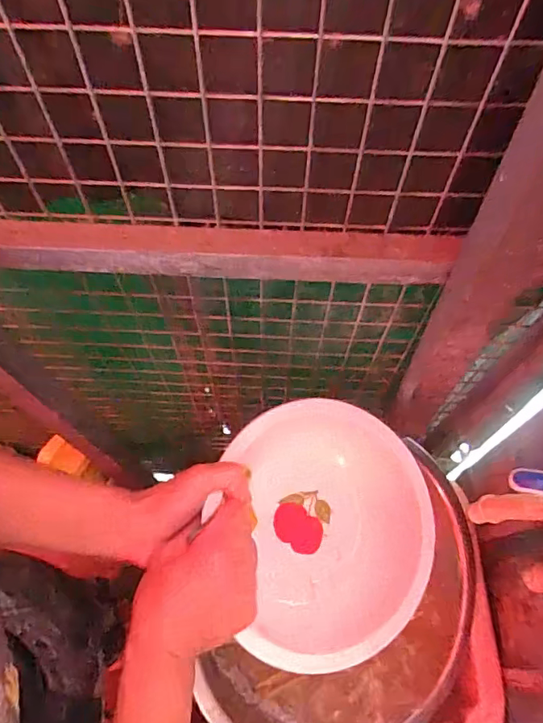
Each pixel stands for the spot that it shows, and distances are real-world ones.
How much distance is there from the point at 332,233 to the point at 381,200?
0.048m

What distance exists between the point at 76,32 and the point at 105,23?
0.071 feet

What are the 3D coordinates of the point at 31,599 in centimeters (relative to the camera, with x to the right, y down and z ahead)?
(-23.9, 23.7, 49.1)

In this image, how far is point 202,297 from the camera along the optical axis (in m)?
0.513

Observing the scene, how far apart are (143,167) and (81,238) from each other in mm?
86

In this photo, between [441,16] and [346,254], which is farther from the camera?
[346,254]

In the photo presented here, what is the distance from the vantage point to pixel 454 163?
34.9 centimetres

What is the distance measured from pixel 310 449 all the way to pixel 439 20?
337 millimetres

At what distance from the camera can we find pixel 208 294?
19.99 inches

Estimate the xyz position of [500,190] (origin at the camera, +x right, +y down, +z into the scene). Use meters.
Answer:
(0.144, -0.108, 0.311)

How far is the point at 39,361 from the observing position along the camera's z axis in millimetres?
664

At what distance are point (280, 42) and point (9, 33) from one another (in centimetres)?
15.7

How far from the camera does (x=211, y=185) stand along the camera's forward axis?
37.7 centimetres

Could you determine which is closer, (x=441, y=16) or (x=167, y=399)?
(x=441, y=16)

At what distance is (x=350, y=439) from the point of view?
46.0 cm

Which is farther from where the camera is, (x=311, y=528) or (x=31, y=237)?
(x=311, y=528)

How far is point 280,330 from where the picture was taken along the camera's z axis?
564mm

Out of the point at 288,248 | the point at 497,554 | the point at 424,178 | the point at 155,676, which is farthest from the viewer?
the point at 497,554

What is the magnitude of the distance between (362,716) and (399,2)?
0.693m

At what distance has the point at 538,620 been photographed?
0.550 metres

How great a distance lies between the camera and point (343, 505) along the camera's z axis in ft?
1.576

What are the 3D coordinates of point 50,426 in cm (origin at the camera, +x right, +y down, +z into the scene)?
(-28.0, 8.2, 62.6)

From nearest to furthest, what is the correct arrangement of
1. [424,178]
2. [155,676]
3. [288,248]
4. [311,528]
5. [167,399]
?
[155,676] → [424,178] → [288,248] → [311,528] → [167,399]
